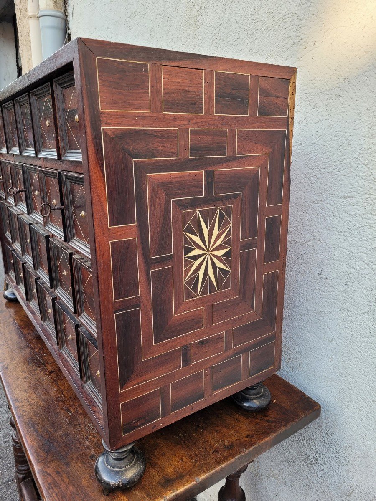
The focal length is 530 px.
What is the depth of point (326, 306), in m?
0.864
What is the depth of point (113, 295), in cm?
67.0
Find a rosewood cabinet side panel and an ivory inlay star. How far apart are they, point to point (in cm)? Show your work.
Rosewood cabinet side panel: pixel (184, 226), depth ≈ 71.8 cm
Ivory inlay star: pixel (207, 250), depth ≈ 74.9 cm
Gap in the image plane ≈ 4.6 cm
Depth gap = 74.9 − 71.8 = 3.1 cm
Distance = √(gap in the image plane² + depth gap²) = √(4.6² + 3.1²) = 5.5 cm
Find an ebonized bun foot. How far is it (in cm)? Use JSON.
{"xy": [119, 468], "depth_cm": 72.6}
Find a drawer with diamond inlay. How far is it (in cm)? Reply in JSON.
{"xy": [67, 117], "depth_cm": 70.7}
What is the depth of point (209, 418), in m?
0.847
